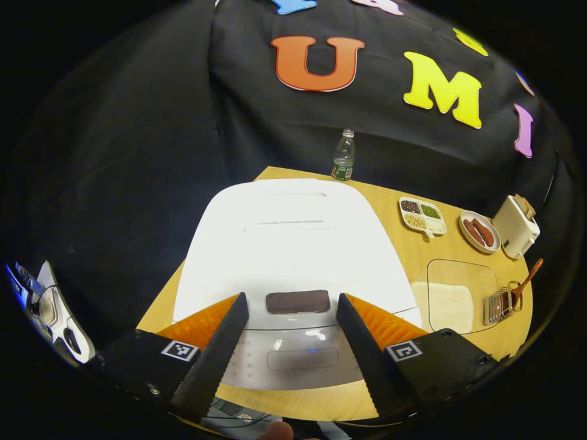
Query: Determine whether point [258, 363] or point [138, 205] is closer to the camera. Answer in a sentence.
Result: Point [258, 363] is closer to the camera.
Query: Next: depth of point [198, 194] minus depth of point [401, 242]. [mm] Tell me briefly.
Result: Just about 304 mm.
Query: From where this photo was taken, how far away is point [310, 350]? [mm] Tell me briefly.
Result: Estimated at 126 mm.
